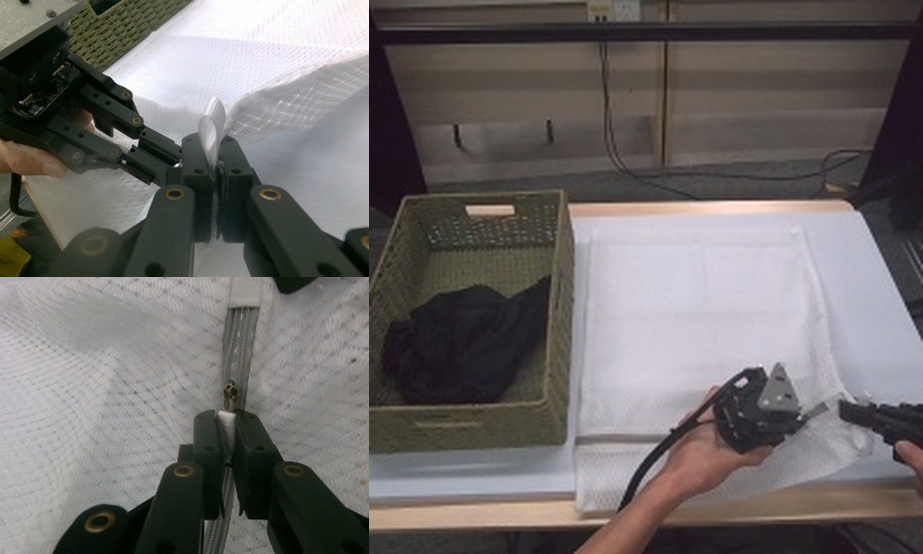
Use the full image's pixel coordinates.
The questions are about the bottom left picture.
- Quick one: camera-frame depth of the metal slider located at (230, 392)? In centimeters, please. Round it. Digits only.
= 11
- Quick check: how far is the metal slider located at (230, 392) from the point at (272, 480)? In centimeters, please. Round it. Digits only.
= 5
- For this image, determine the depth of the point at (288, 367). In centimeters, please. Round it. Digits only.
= 10
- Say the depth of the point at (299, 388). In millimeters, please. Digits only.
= 98
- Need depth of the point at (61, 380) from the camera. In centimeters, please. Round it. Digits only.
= 18
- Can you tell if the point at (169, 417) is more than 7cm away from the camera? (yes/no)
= yes
